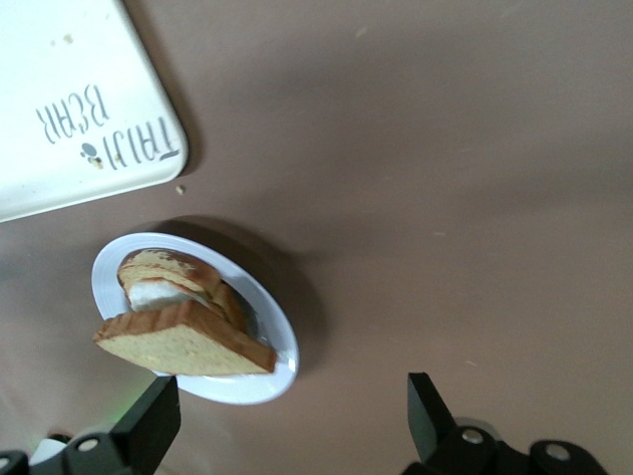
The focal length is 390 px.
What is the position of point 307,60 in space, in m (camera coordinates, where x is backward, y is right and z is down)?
(-0.247, -0.006, -0.113)

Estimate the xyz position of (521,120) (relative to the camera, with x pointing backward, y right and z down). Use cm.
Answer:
(-22.8, 12.2, -7.0)

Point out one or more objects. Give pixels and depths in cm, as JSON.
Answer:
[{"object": "plate", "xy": [281, 341], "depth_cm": 34.9}]

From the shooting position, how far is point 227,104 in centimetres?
27.9

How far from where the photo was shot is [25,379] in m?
0.64

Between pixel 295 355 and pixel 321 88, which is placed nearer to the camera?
pixel 321 88

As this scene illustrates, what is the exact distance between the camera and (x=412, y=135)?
252mm

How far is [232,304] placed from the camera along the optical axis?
341 millimetres

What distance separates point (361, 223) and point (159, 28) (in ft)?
0.65

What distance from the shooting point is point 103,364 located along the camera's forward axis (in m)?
0.54

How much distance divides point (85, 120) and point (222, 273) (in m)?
0.17

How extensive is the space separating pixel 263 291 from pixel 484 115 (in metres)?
0.21

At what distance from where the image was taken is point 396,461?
1.498 feet

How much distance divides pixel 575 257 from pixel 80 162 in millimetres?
405

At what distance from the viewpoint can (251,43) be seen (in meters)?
0.25

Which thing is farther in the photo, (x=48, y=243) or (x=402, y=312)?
(x=48, y=243)

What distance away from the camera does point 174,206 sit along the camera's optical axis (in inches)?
13.62

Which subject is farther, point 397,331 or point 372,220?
point 397,331
